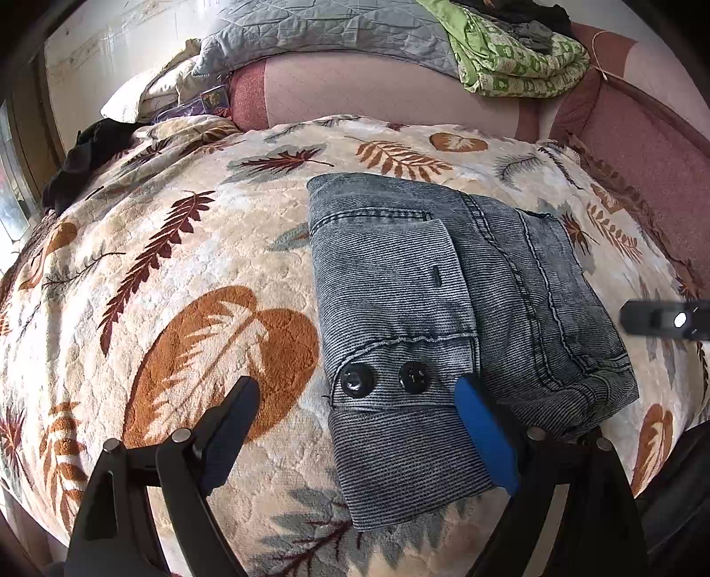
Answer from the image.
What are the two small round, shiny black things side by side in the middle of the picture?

Buttons

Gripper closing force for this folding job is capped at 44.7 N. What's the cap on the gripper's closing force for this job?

The gripper's closing force is capped at 44.7 N.

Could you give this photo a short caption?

Robot gripper facing a folded garment on a bed

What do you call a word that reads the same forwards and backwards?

A palindrome

How far from the cream leaf-patterned fleece blanket located at (187, 249) is the folded grey-blue denim pants located at (444, 320) in centimetres?

22.8 centimetres.

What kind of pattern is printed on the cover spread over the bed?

Leaves in brown, rust and grey

